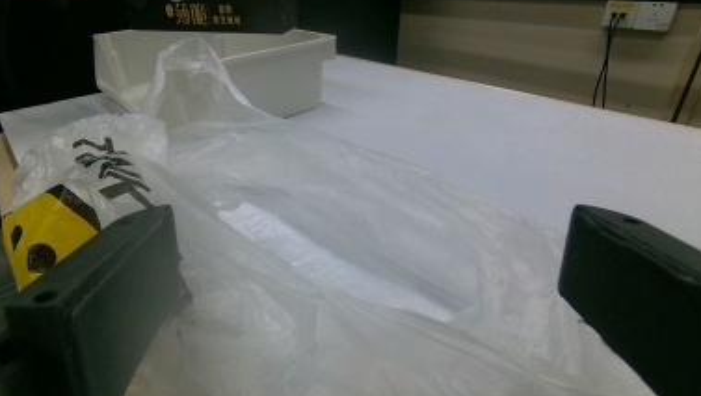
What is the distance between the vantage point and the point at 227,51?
2.066 feet

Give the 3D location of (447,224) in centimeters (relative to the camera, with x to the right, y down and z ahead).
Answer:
(6.5, 1.8, 27.6)

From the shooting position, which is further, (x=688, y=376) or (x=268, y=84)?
(x=268, y=84)

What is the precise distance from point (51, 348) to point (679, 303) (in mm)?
94

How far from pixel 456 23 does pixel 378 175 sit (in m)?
1.527

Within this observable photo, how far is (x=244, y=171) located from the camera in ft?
1.130

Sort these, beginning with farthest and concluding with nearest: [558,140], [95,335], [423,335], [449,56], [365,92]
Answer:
[449,56] → [365,92] → [558,140] → [423,335] → [95,335]

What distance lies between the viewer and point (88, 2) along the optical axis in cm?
98.6

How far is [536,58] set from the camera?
1.499 meters

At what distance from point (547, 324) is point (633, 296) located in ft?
0.474

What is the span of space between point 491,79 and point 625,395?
1.638 meters

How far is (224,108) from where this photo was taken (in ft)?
1.262

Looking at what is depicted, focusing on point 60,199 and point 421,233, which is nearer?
point 60,199

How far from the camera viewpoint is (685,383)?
67mm

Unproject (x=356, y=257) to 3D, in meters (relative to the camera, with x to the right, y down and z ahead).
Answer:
(0.003, 0.037, 0.252)

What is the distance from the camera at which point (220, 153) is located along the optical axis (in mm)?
366

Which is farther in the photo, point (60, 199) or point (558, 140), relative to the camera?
point (558, 140)

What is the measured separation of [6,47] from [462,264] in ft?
3.911

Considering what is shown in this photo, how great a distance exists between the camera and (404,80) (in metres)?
0.567

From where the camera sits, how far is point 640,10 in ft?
4.060

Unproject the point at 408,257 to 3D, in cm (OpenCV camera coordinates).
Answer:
(3.5, 3.7, 25.1)

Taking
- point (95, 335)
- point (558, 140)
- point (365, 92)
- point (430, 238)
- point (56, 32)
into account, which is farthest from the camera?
point (56, 32)

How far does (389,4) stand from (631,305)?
1.537 meters
